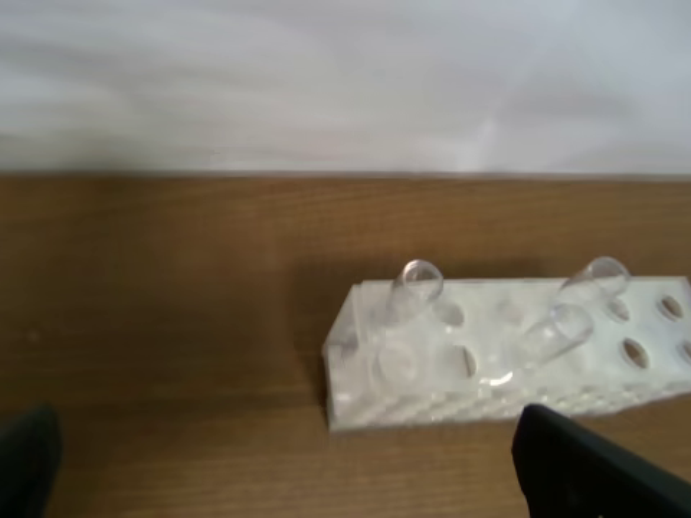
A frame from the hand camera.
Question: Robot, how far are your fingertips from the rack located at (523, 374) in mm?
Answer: Roughly 171 millimetres

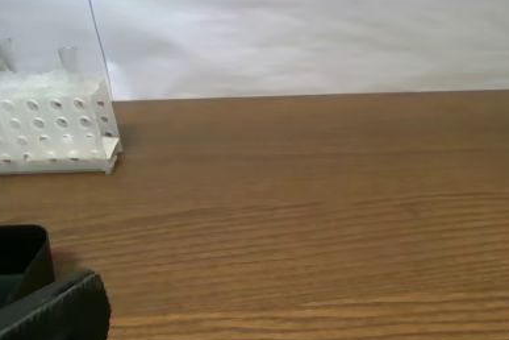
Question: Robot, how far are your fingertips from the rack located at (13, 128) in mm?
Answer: Roughly 449 millimetres

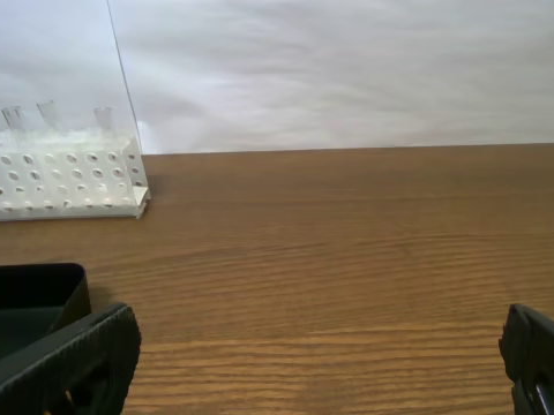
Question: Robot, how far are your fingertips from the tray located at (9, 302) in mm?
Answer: Roughly 349 millimetres

